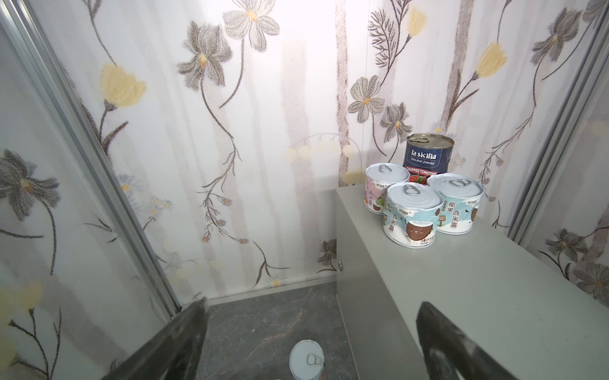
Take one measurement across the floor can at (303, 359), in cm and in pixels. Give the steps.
True size ≈ 7.6 cm
Edges: (288, 359), (324, 359)
Size in pixels = 324 - 288 = 36 px
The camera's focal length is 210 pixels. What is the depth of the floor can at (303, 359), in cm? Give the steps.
Depth = focal length × true size / size in pixels = 210 × 7.6 / 36 = 44.3 cm
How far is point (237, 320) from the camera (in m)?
0.594
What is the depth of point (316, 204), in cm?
61.7
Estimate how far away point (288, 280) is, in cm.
70.9
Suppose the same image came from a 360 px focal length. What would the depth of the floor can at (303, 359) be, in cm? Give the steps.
Depth = focal length × true size / size in pixels = 360 × 7.6 / 36 = 76.0 cm
